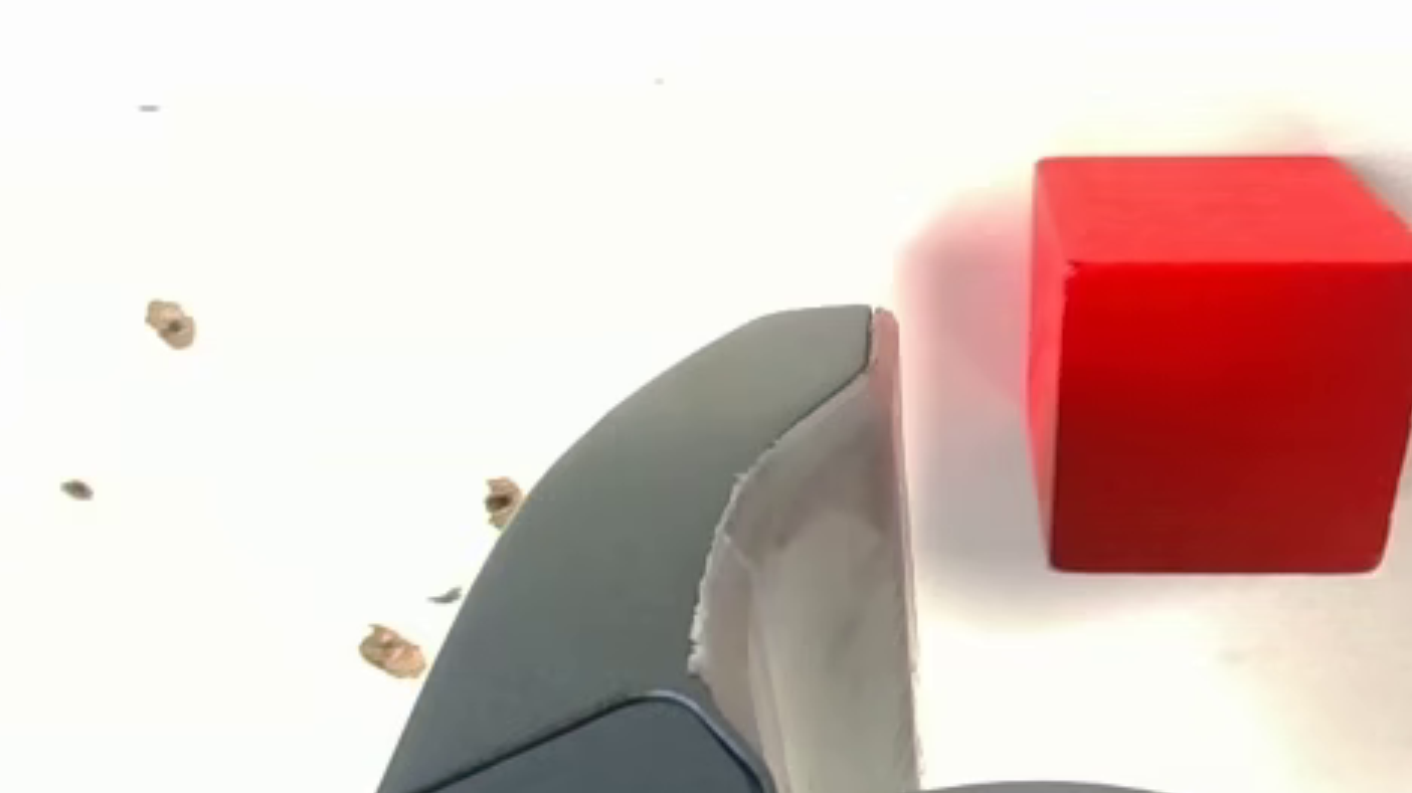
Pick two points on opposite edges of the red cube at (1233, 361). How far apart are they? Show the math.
True span ≈ 5.4 cm
Edge pixels: (1233, 158), (1233, 571)
Apparent span = 571 − 158 = 413 px
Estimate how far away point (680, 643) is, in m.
0.077
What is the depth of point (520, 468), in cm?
18.6
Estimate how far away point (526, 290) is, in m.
0.172
